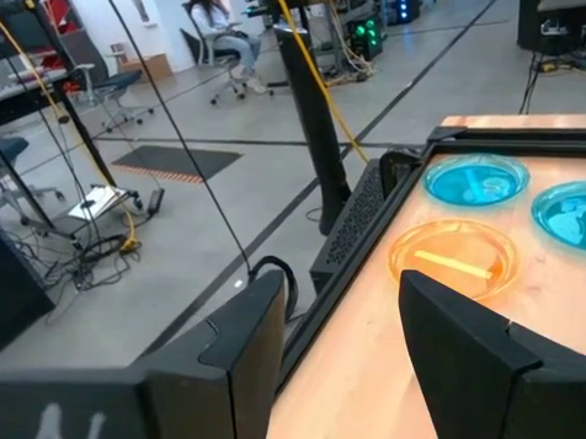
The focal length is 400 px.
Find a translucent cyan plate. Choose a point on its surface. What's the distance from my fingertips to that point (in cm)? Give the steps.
Where the fingertips would meet: at (344, 294), depth ≈ 11.0 cm
Translucent cyan plate: at (472, 180), depth ≈ 64.0 cm
Ahead = object depth - fingertip depth = 64.0 - 11.0 = 53.0 cm
Right of the fingertips ≈ 25.5 cm
Down from the fingertips ≈ -9.2 cm
Distance = √(ahead² + right² + down²) = √(53.0² + 25.5² + (-9.2)²) = 59.5 cm
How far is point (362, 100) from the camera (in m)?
3.854
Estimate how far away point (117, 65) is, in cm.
575.9
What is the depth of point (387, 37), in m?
5.728
